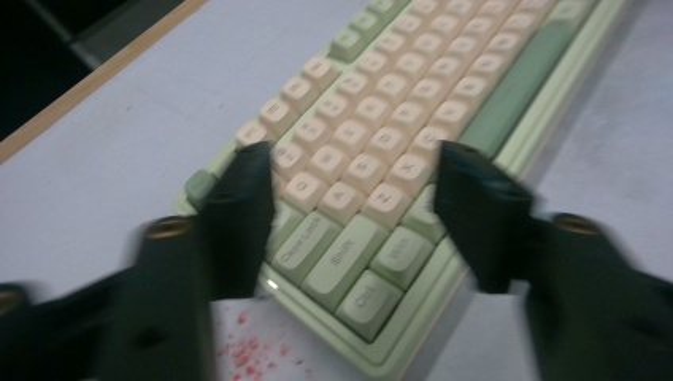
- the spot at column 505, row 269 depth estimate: 8.0 cm.
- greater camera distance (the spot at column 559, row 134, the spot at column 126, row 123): The spot at column 126, row 123.
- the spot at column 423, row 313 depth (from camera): 13.1 cm.
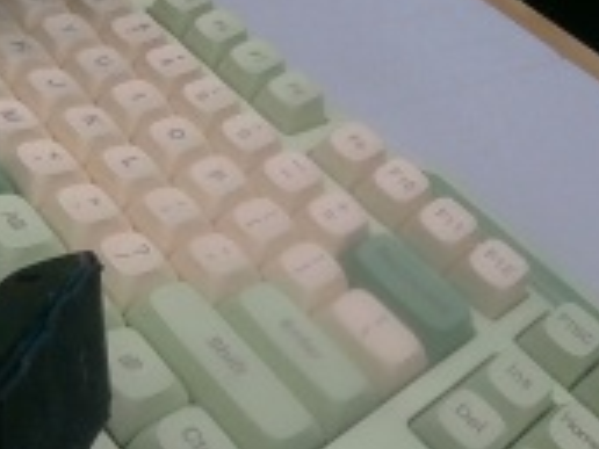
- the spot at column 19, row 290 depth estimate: 8.7 cm.
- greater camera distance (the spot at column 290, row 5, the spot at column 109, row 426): The spot at column 290, row 5.
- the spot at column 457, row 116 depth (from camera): 35.3 cm.
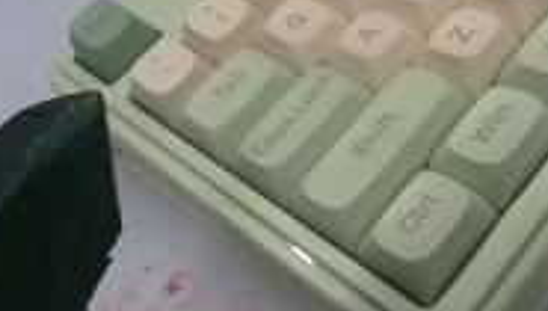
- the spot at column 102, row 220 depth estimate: 9.9 cm.
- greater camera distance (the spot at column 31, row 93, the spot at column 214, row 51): The spot at column 31, row 93.
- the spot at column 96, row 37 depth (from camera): 17.0 cm.
